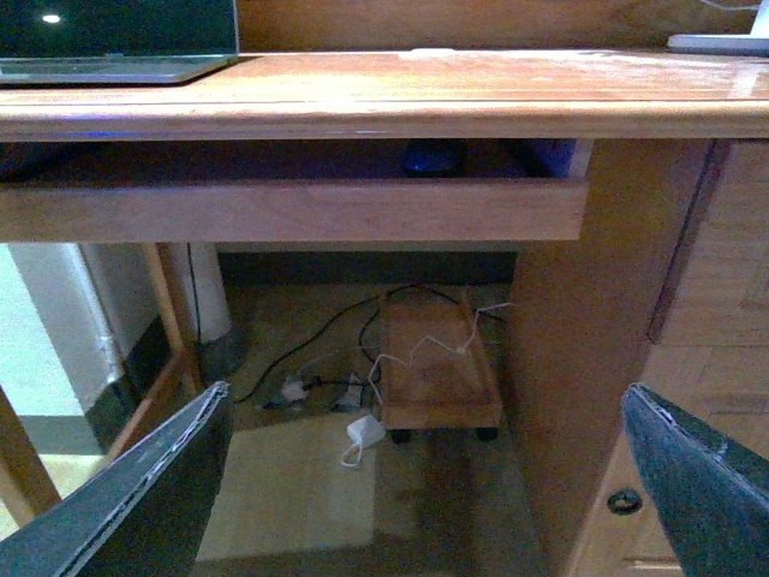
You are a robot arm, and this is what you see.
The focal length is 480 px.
Operator: hmm, the pull-out tray located at 290,210... left of my hand or right?
Robot: Left
Operator: Tell me whether the jaws would still fall short of the pull-out tray located at 290,210 once pushed 7 in along their axis. Answer yes or no.
Robot: Yes
